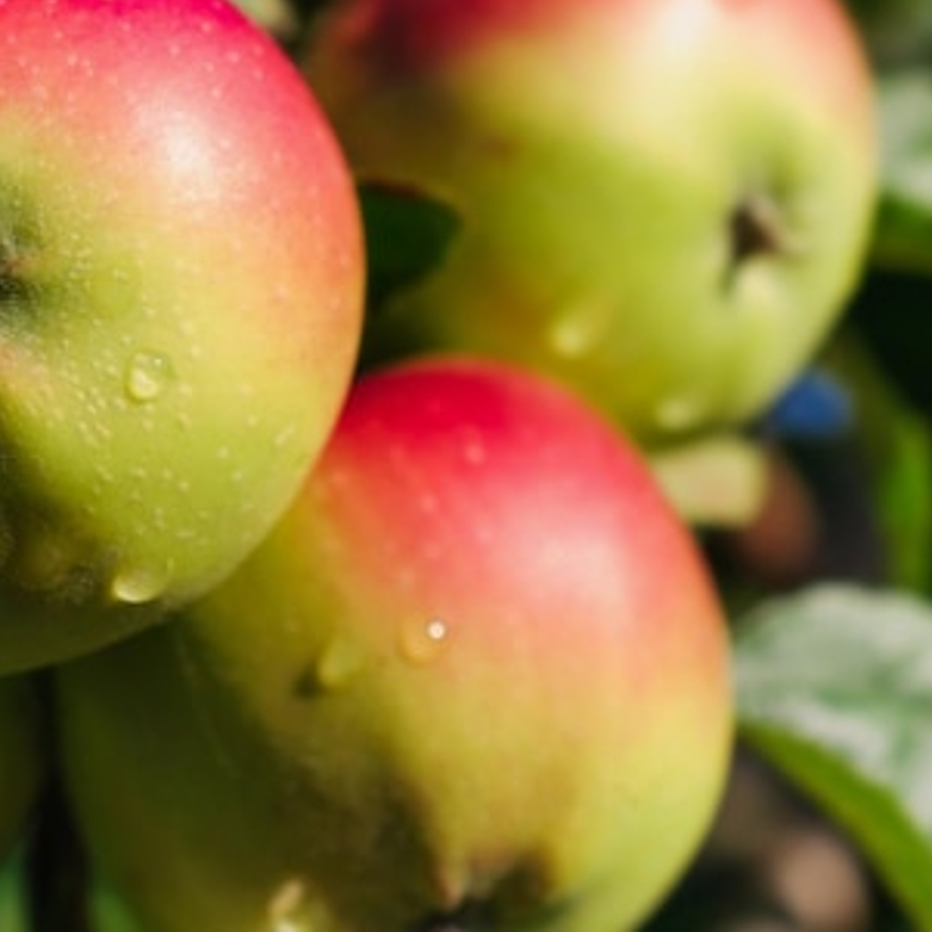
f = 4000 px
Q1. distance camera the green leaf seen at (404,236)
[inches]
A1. 17.1

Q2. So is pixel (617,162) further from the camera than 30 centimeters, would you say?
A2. Yes

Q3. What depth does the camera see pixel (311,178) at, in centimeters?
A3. 38.9

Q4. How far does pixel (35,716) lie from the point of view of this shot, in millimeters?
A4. 427

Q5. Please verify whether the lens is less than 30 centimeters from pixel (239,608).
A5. No

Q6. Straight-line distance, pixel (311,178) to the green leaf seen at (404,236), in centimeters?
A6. 4.7

